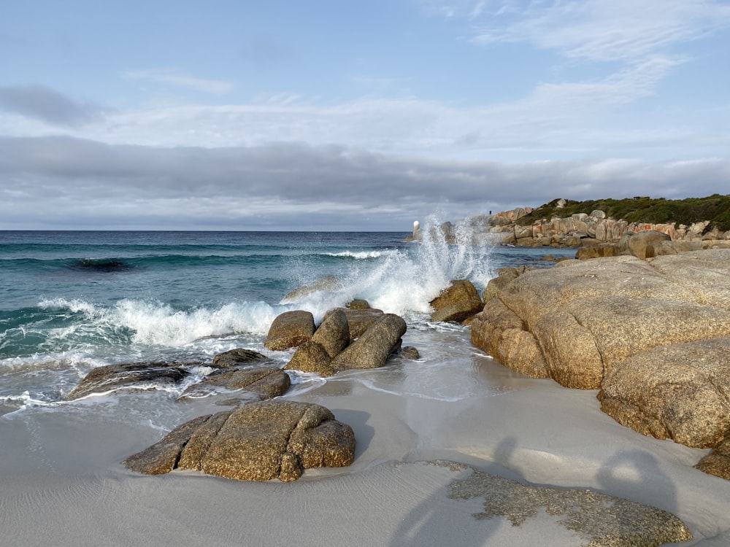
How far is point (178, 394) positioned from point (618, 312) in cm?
682

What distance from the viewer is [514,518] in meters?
3.71

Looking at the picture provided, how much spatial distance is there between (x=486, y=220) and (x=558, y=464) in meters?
75.9

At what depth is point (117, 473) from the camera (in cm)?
484

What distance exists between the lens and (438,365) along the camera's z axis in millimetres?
9109

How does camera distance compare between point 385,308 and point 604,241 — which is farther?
point 604,241

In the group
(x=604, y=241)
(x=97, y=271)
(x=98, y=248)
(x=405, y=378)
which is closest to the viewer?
(x=405, y=378)

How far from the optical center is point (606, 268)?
9.16 m

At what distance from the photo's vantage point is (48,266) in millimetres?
25500

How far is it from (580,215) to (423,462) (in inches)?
2524

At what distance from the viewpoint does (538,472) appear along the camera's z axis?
15.5 feet

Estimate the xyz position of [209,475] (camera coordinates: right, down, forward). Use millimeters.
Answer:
(-1517, 1965, 4684)

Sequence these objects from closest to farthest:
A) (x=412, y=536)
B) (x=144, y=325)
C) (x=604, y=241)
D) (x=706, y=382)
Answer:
(x=412, y=536) < (x=706, y=382) < (x=144, y=325) < (x=604, y=241)

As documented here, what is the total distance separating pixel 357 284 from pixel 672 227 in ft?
135

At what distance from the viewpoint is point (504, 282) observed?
11.7 m

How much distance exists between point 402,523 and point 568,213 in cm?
7698

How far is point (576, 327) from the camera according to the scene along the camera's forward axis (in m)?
7.32

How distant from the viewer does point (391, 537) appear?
3652mm

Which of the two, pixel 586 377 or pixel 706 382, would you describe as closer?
pixel 706 382

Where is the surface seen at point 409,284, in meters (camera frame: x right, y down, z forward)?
(1.51, 0.36, 16.45)

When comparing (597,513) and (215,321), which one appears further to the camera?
(215,321)

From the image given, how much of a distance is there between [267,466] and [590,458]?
10.6 ft

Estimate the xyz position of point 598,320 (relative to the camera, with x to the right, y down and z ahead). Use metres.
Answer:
(3.48, 0.70, 7.15)
